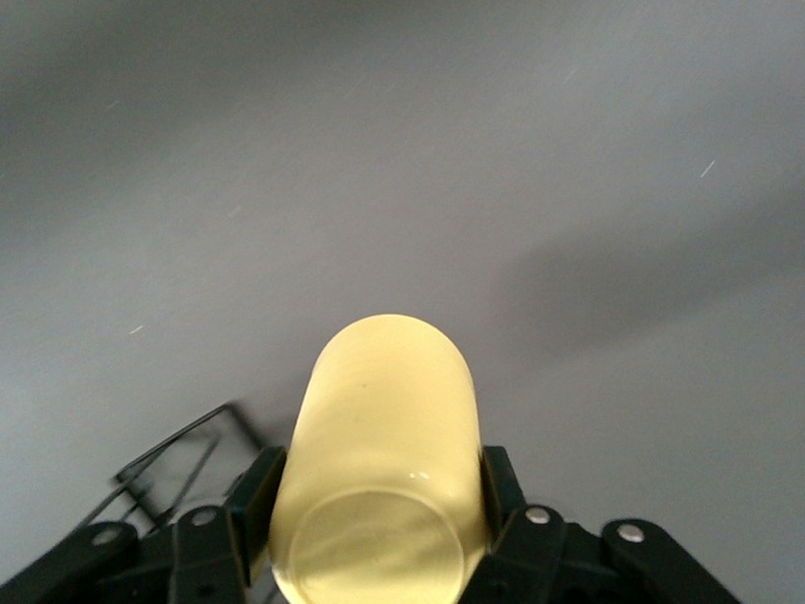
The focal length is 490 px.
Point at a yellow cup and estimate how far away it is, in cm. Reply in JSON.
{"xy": [379, 521], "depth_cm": 12.2}
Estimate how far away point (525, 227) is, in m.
0.334
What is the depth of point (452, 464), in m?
0.130
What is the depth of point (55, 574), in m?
0.093
